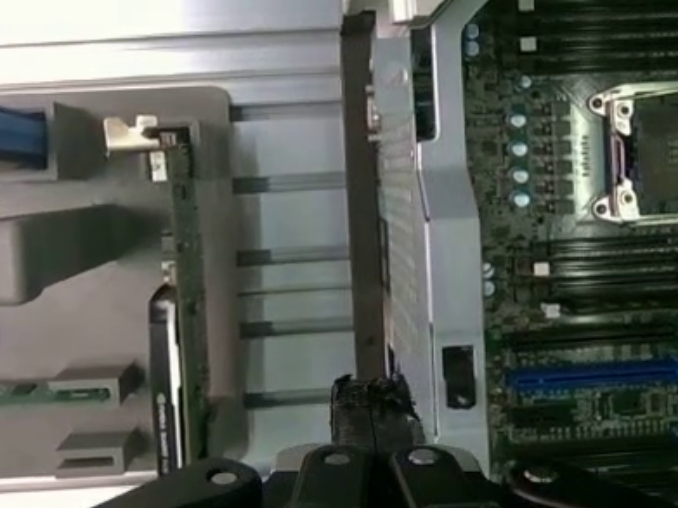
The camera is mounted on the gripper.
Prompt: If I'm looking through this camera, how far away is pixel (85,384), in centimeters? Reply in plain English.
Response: Pixel (85,384) has a depth from the camera of 35.5 cm.

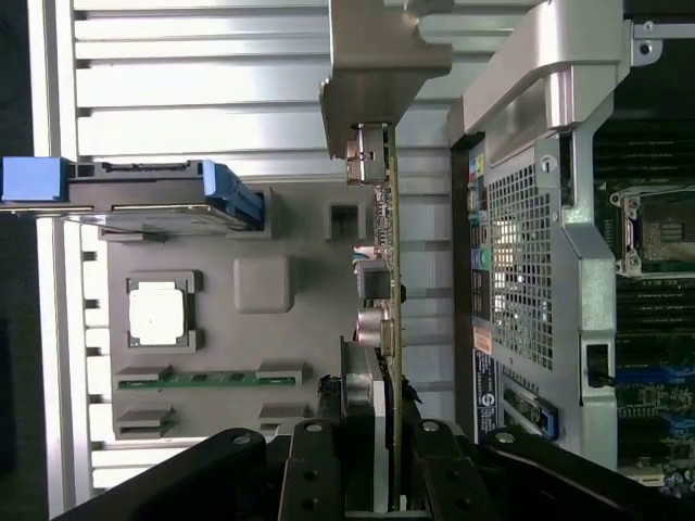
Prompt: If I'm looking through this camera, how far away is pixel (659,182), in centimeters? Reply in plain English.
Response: Pixel (659,182) has a depth from the camera of 34.6 cm.

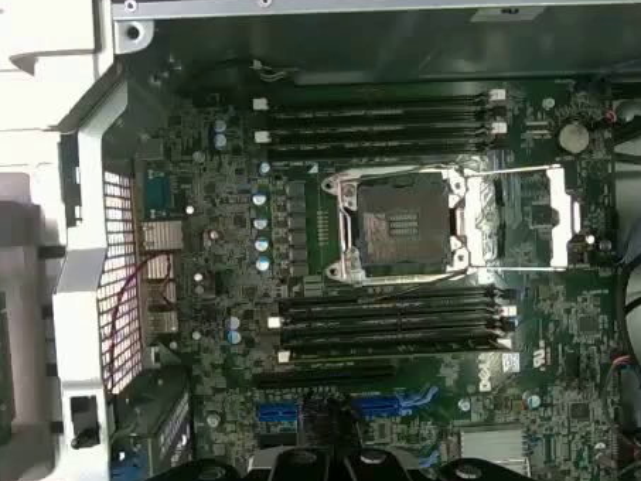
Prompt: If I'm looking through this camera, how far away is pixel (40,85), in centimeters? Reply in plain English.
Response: Pixel (40,85) has a depth from the camera of 20.8 cm.

